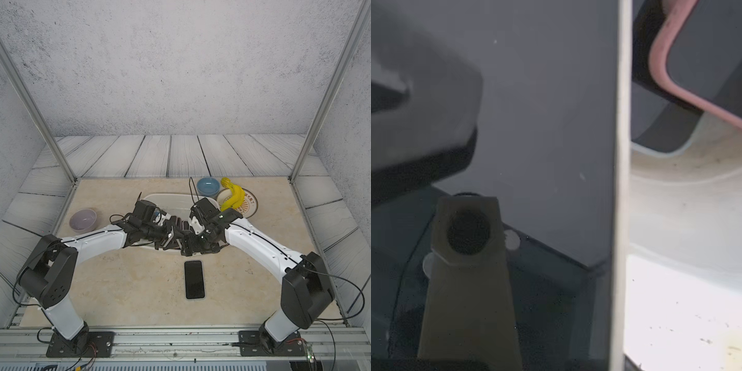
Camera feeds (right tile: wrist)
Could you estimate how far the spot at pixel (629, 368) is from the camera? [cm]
9 cm.
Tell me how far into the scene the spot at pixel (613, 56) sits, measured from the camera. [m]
0.09 m.
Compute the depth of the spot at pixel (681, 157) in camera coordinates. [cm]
18 cm.
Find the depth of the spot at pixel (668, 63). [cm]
15 cm.
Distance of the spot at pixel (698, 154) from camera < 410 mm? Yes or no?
Yes.
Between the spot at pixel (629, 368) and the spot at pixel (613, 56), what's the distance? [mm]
69 mm.
